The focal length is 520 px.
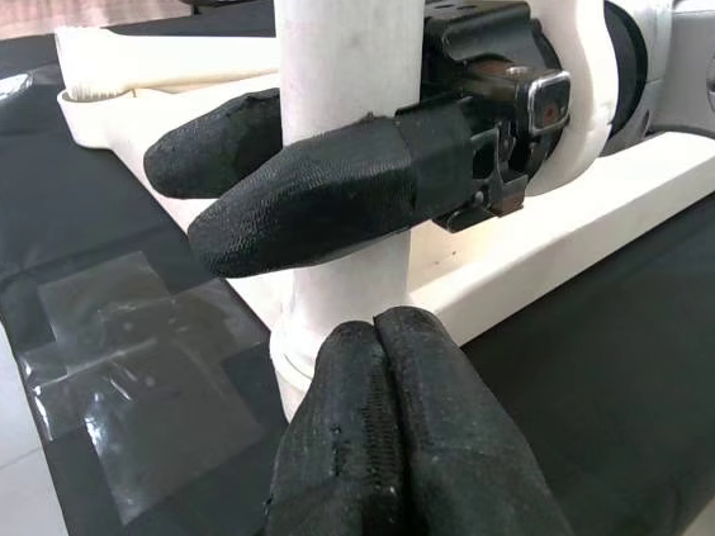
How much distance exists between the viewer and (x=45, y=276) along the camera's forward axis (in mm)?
244

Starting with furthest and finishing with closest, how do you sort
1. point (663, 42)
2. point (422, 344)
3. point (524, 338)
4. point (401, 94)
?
point (524, 338), point (663, 42), point (401, 94), point (422, 344)

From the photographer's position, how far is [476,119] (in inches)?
4.23

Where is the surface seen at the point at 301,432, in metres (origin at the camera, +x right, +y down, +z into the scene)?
(-0.007, 0.021, 0.064)

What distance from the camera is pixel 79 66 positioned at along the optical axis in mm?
351

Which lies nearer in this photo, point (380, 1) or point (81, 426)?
point (380, 1)

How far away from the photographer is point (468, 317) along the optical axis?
198 millimetres

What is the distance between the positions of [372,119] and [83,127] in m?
0.330

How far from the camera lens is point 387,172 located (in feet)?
0.309

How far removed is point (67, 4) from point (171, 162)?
3.768 feet

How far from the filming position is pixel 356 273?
5.00 inches

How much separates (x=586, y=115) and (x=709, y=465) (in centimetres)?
13.3

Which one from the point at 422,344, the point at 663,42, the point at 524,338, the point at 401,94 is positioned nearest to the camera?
the point at 422,344

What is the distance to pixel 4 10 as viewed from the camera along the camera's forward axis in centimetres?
96.5

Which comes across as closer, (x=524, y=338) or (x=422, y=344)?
(x=422, y=344)

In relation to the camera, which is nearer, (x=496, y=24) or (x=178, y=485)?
(x=496, y=24)

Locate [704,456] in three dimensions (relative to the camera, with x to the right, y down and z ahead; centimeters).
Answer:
(12.1, 6.6, 17.6)

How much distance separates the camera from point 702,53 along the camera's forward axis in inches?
5.88

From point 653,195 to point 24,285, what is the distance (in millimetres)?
307

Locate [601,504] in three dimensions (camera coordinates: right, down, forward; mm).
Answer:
(77, 75, 159)

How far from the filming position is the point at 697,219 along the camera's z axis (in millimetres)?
295

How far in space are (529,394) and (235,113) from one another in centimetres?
14.4

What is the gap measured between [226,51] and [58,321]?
24.4cm
